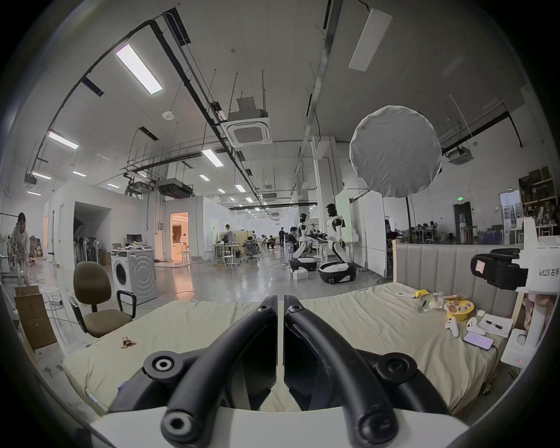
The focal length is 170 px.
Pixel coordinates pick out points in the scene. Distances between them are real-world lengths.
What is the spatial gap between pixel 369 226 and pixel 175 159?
604.0 centimetres

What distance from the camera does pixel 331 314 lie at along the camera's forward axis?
884 millimetres

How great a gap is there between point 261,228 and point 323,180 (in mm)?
3528

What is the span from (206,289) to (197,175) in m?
6.288

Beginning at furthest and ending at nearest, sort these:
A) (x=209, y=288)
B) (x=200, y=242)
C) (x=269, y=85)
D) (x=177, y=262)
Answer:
1. (x=200, y=242)
2. (x=177, y=262)
3. (x=269, y=85)
4. (x=209, y=288)

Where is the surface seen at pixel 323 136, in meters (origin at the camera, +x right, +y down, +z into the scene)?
(1.757, -3.655, 6.084)

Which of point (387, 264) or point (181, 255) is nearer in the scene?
point (387, 264)

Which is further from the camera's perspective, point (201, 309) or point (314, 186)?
point (314, 186)

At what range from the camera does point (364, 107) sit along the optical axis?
4.105 m

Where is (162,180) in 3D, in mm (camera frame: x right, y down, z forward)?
(-4935, -1824, 5640)

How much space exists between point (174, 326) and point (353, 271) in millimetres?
3003

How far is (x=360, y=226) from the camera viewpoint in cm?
381.2

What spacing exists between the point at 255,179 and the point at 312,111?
4.960 m

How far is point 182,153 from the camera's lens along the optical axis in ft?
19.390

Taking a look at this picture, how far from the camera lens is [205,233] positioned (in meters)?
6.829

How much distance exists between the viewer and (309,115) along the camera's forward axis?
13.663 ft

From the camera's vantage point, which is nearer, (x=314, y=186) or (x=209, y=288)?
(x=209, y=288)

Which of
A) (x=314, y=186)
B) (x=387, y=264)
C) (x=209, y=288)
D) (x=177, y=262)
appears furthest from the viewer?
(x=314, y=186)

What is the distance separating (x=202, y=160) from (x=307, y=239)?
5.930 metres

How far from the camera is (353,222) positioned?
14.045 ft

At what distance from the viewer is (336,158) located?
632.3cm

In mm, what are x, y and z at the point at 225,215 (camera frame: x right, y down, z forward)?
(-2694, -452, 7791)

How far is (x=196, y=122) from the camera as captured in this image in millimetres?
4683
